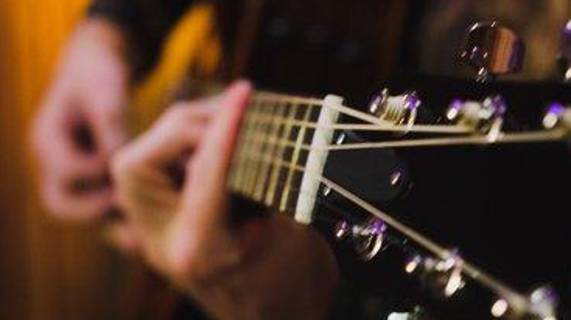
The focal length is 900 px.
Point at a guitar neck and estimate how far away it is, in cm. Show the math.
Position in the image: (283, 151)
Opposite edges: (268, 207), (299, 97)
Size in the image = sqrt((299 - 268)^2 + (207 - 97)^2) = 114 px
True size ≈ 4.3 cm
Depth = focal length * true size / size in the image = 900 * 4.3 / 114 = 33.9 cm
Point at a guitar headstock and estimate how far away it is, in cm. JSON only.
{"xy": [506, 216], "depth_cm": 30.5}
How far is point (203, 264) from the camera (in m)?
0.406
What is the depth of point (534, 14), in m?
0.464
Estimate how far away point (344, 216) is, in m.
0.297
